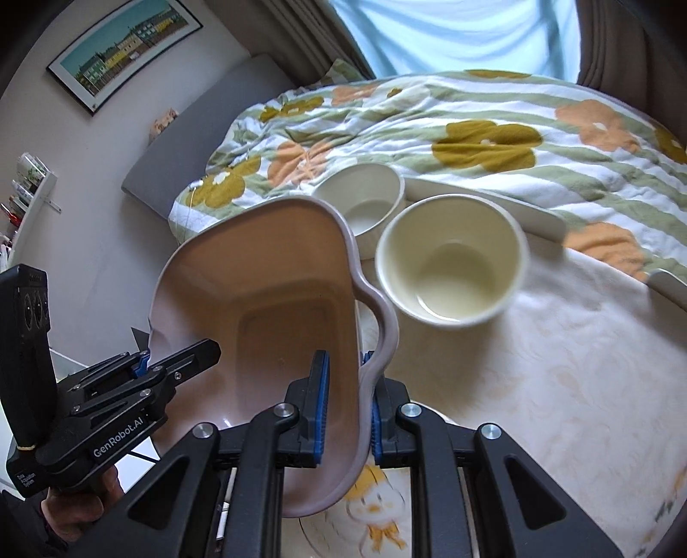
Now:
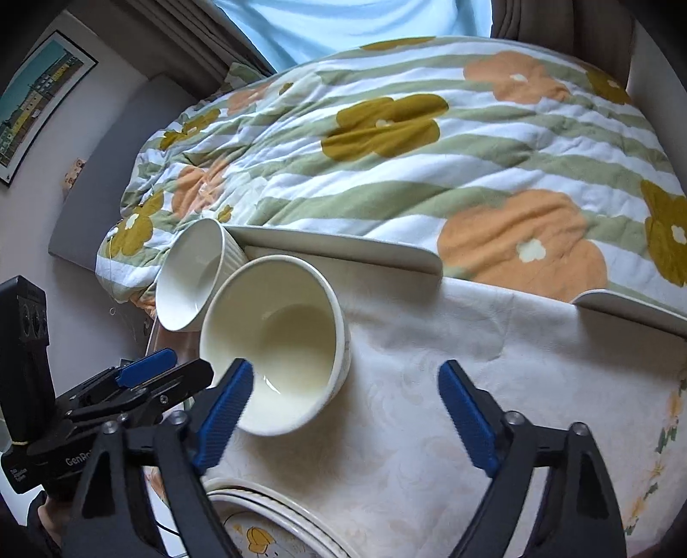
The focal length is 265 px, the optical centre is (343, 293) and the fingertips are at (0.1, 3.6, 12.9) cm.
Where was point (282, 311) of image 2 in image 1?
[443, 248]
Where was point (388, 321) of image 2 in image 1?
[528, 270]
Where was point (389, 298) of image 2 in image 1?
[530, 254]
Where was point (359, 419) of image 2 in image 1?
[501, 344]
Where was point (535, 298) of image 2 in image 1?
[621, 273]
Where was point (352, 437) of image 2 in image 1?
[492, 361]
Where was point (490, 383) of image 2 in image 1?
[594, 328]
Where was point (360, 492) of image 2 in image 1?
[491, 417]
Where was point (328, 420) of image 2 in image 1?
[473, 347]
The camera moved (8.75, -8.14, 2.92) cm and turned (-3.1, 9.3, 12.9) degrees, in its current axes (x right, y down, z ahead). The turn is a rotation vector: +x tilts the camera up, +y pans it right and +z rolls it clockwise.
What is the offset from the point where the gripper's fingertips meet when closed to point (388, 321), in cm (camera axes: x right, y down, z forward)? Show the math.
In image 1: (528, 270)
Lens distortion: too large to triangulate
Estimated depth ~ 17.8 cm
Right of the camera = (x - centre x) * depth / focal length = (388 - 343) * 17.8 / 265 = 3.0 cm
Down from the camera = (y - centre y) * depth / focal length = (321 - 293) * 17.8 / 265 = 1.9 cm
From the fingertips = (right, down, depth) - fingertips = (3.0, 1.9, 17.8) - (0.1, 3.6, 12.9) = (2.9, -1.7, 4.9) cm
Between the fingers? no
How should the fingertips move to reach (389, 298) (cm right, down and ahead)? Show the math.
In image 1: (530, 254)
Lens distortion: too large to triangulate
Estimated depth ~ 18.0 cm
Right of the camera = (x - centre x) * depth / focal length = (389 - 343) * 18.0 / 265 = 3.1 cm
Down from the camera = (y - centre y) * depth / focal length = (298 - 293) * 18.0 / 265 = 0.3 cm
From the fingertips = (right, down, depth) - fingertips = (3.1, 0.3, 18.0) - (0.1, 3.6, 12.9) = (3.0, -3.3, 5.1) cm
Between the fingers? no
